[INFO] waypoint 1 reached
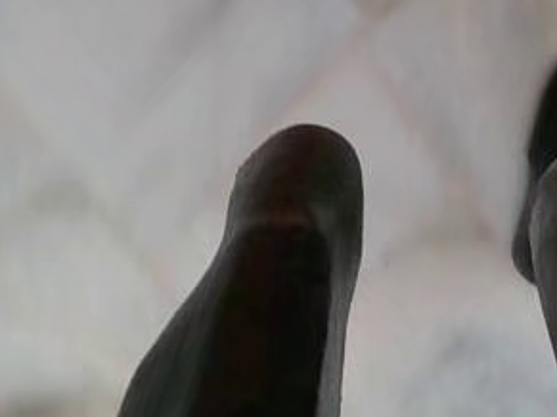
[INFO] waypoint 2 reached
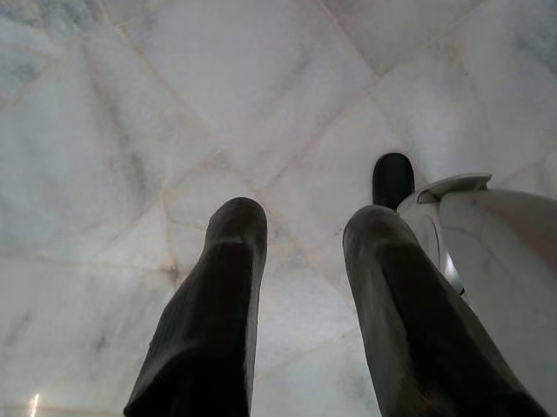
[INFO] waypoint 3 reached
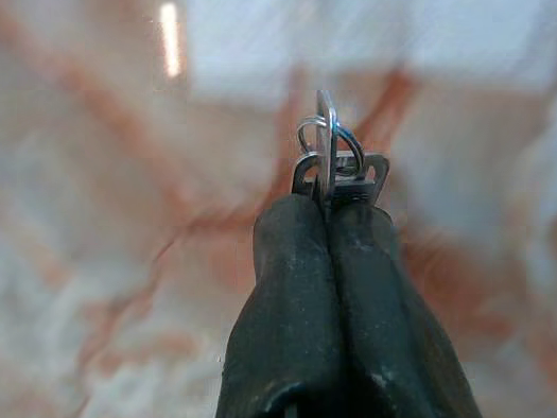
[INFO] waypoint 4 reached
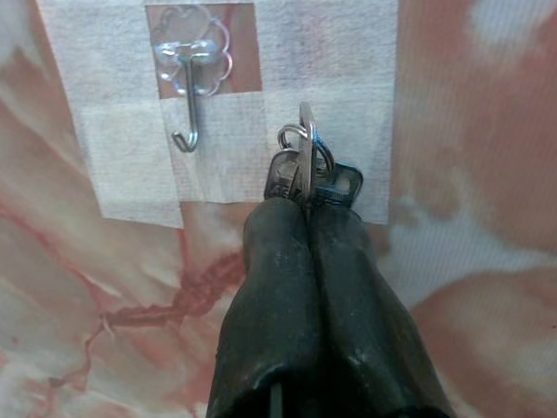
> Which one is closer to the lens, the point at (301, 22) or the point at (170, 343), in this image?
point at (301, 22)
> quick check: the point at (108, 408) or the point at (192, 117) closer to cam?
point at (192, 117)
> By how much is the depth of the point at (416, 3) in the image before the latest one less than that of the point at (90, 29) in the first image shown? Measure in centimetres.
59.8
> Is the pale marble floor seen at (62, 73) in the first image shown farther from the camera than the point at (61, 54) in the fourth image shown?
Yep.
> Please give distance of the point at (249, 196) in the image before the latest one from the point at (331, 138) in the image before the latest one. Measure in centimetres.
5.4
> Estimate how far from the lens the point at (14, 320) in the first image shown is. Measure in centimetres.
76.4
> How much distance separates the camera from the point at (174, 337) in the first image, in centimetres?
6.9
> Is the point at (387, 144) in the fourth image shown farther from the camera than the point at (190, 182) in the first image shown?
Nope.
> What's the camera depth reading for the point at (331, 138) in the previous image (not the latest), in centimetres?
10.3
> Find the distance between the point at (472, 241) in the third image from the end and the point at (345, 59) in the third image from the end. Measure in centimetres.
48.5
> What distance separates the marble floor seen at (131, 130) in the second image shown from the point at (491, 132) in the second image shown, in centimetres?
63.6
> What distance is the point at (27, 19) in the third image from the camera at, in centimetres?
15.0
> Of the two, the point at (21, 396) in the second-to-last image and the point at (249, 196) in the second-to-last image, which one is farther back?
point at (21, 396) in the second-to-last image
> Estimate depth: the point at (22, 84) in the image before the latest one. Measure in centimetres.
16.7
